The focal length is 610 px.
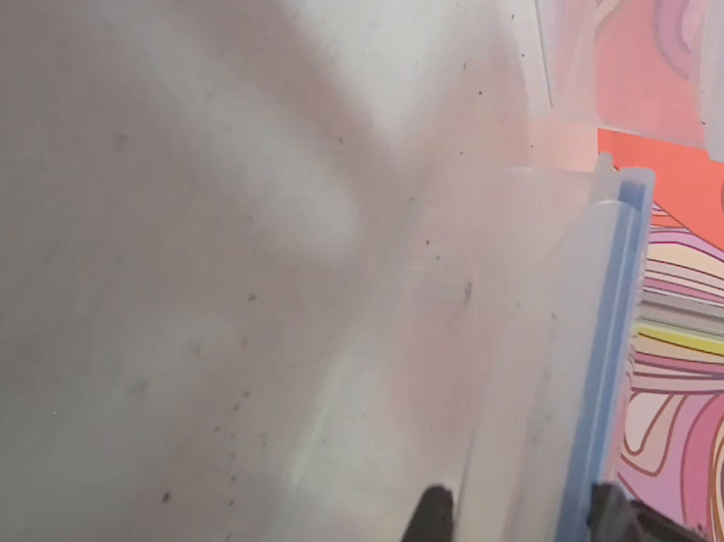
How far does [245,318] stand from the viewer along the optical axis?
0.102 meters

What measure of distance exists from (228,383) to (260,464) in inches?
0.79

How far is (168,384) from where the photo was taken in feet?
0.299

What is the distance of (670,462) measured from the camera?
2.176 ft

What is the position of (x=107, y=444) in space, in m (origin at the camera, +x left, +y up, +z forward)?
(0.028, -0.018, 0.085)

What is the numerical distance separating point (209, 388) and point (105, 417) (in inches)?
0.67

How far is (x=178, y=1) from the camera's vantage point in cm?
7.7

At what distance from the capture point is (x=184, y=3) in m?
0.077

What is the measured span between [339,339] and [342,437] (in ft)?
0.077

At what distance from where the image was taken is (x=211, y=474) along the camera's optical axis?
0.341 ft

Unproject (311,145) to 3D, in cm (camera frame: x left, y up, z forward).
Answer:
(0.8, 2.0, 10.6)

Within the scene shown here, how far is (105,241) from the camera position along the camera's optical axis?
77 millimetres

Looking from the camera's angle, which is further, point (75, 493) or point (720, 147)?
point (720, 147)

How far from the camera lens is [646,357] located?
0.716m

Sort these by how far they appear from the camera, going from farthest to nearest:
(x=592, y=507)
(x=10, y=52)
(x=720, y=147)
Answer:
(x=720, y=147)
(x=592, y=507)
(x=10, y=52)

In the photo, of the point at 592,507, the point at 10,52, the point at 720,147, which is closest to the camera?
the point at 10,52

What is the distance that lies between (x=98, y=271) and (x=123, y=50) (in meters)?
0.023

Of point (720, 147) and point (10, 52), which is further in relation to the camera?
point (720, 147)

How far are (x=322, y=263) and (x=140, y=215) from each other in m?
0.043

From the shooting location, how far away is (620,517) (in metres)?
0.084

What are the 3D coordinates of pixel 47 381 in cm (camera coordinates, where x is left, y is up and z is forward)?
(3.1, -1.0, 7.6)

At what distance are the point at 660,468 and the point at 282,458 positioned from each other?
67.4cm
